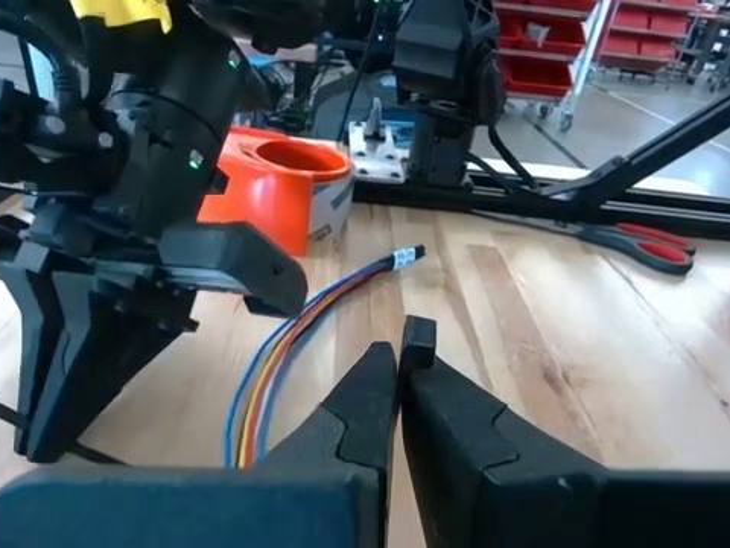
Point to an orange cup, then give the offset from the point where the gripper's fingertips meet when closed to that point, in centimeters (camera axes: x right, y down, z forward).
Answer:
(269, 181), offset (-7.2, -8.4, 23.4)

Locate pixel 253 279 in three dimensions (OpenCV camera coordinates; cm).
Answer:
(-3.8, 0.2, 16.6)

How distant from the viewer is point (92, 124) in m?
0.17

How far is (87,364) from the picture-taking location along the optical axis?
0.628 feet

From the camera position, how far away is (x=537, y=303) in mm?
350

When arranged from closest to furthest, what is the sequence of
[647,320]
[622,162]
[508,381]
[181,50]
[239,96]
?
1. [181,50]
2. [239,96]
3. [508,381]
4. [647,320]
5. [622,162]

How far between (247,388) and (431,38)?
11.54 inches

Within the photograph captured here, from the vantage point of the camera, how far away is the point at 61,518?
0.112 feet

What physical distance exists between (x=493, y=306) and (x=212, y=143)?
21.2 cm

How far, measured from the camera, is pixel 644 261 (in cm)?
42.5

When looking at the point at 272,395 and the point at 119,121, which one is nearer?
the point at 119,121

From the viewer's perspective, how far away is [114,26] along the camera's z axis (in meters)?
0.19

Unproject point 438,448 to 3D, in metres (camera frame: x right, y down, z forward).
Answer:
(0.011, 0.026, 0.072)

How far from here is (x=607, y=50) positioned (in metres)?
4.47

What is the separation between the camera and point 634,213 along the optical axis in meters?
0.48

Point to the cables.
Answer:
(289, 343)

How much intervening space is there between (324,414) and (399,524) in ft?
0.49

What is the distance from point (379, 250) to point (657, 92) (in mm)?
5588

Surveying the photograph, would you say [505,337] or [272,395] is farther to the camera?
[505,337]
